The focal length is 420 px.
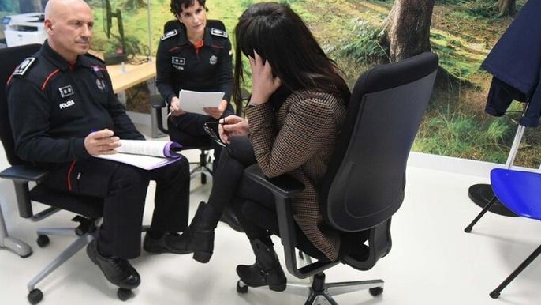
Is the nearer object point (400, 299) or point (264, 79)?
point (264, 79)

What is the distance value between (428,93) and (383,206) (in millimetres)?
366

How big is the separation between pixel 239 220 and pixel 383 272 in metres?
0.91

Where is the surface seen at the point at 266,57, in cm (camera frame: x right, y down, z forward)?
(-1, -28, 122)

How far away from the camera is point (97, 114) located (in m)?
1.85

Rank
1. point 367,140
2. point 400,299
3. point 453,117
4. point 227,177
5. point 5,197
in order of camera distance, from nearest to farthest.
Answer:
1. point 367,140
2. point 227,177
3. point 400,299
4. point 5,197
5. point 453,117

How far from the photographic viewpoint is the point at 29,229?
7.27 ft

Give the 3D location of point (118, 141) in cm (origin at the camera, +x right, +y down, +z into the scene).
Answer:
(-62, -4, 166)

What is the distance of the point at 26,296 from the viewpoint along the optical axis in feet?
5.79

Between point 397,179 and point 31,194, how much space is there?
1.45m

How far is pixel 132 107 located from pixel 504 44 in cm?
286

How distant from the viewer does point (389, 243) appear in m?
1.46

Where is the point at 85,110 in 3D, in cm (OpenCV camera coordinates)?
(-82, -19, 180)

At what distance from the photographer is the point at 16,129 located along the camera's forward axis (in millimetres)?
1597

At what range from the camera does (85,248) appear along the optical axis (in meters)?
2.06

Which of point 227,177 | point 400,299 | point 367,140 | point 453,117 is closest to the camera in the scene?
point 367,140

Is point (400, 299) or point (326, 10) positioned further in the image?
point (326, 10)

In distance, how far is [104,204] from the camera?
169cm

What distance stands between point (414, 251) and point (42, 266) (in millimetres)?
1881

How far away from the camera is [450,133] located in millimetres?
3078

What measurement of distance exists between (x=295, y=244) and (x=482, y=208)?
1.87 m

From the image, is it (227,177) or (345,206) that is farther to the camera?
(227,177)

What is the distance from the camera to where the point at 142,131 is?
3.59 meters
